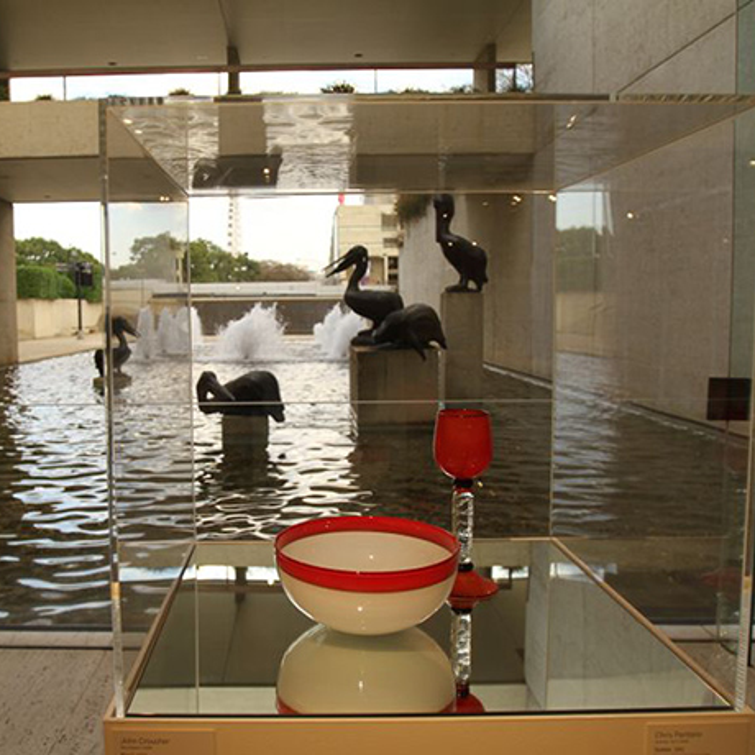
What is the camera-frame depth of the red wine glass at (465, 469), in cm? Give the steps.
Edges: (461, 408), (466, 611)
Real size across the line of sight ≈ 30.8 cm
Size in pixels = √((466 - 461)² + (611 - 408)²) = 203 px
Focal length ≈ 720 px
Depth = focal length · real size / size in pixels = 720 · 30.8 / 203 = 109.2 cm
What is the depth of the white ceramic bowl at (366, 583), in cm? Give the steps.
Edges: (277, 572), (456, 572)
Real size across the line of sight ≈ 20.3 cm
Size in pixels = 456 - 277 = 179 px
Depth = focal length · real size / size in pixels = 720 · 20.3 / 179 = 81.7 cm
